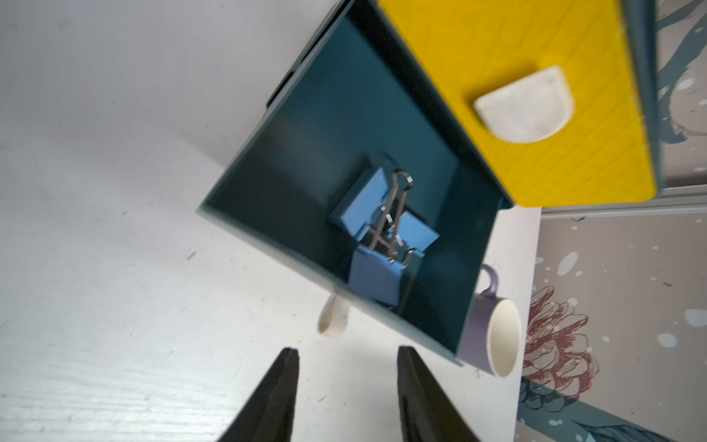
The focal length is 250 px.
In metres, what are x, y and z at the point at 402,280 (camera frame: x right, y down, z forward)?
(0.048, 0.055, 0.222)

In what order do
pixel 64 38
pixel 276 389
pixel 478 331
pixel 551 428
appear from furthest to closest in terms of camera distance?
pixel 551 428 → pixel 478 331 → pixel 64 38 → pixel 276 389

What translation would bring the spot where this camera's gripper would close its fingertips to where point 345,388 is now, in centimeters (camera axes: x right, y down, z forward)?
(-0.4, 13.0, 18.2)

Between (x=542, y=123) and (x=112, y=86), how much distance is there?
277 millimetres

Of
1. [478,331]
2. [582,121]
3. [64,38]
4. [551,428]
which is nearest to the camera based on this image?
[582,121]

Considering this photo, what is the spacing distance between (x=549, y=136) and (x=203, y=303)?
265mm

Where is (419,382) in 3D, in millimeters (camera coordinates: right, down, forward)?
(21, 46, 74)

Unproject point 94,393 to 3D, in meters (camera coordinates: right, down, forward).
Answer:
(-0.169, 0.111, 0.165)

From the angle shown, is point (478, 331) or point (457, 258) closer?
point (457, 258)

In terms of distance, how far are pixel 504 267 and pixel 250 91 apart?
0.545 m

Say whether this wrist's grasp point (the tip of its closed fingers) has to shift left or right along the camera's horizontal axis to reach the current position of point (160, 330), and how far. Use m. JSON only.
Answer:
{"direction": "left", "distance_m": 0.142}

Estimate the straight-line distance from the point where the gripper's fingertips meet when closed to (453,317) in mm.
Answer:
129

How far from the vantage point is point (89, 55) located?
171 mm

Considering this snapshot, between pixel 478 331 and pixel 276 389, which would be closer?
pixel 276 389

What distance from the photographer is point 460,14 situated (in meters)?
0.109

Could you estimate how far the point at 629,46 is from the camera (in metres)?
0.097

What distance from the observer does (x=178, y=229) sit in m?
0.196

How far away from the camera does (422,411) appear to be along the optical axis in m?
0.066

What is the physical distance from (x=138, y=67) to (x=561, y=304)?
849mm

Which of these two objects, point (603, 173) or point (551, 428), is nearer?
point (603, 173)

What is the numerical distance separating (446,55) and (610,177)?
11.9cm

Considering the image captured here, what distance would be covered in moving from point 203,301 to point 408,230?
17.7cm

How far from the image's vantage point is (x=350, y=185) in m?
0.186

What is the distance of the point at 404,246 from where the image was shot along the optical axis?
0.700 feet

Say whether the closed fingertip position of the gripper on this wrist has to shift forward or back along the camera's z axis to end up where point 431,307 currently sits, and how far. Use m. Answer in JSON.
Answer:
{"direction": "forward", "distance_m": 0.113}

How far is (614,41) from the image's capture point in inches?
3.83

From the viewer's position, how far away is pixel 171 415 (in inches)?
7.37
